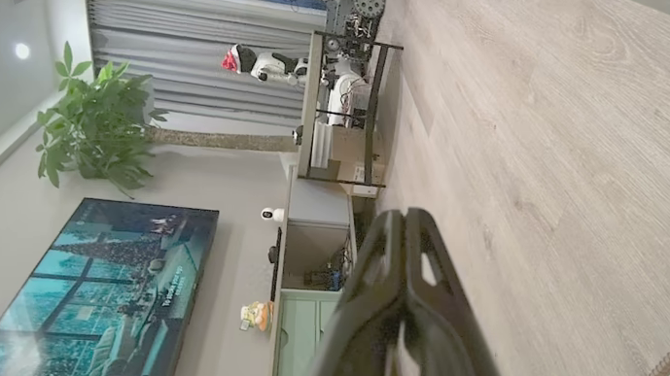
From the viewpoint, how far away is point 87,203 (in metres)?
2.910

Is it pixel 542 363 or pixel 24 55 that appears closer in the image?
pixel 542 363

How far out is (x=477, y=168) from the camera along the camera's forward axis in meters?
1.280

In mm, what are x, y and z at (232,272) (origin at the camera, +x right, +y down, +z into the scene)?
(-501, 425, 2588)

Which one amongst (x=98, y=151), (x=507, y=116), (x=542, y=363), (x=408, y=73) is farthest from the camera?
(x=98, y=151)

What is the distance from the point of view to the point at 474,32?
138.4 centimetres

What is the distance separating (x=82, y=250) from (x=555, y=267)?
241.0cm

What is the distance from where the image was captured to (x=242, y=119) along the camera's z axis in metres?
3.848

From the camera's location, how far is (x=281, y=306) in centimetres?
200.9

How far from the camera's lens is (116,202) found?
9.555 ft

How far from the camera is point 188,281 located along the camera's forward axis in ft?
8.150

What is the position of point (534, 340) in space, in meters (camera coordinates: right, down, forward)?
(0.389, 0.299, 0.929)

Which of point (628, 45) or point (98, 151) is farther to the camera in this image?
point (98, 151)

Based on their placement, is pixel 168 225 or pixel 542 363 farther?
pixel 168 225

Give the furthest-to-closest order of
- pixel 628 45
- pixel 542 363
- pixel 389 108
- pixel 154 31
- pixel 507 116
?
pixel 154 31 > pixel 389 108 > pixel 507 116 > pixel 542 363 > pixel 628 45

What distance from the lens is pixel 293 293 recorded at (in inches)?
80.78

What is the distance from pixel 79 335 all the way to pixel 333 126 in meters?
1.461

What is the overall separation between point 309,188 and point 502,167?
156.2cm

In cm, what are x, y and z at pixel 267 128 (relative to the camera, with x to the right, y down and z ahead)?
(-48.8, -44.2, 370.5)

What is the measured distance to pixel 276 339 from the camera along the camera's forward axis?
1.867m

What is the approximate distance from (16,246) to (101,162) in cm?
66.8

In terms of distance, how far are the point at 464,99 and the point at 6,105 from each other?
10.926ft

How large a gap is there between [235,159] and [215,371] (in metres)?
1.541
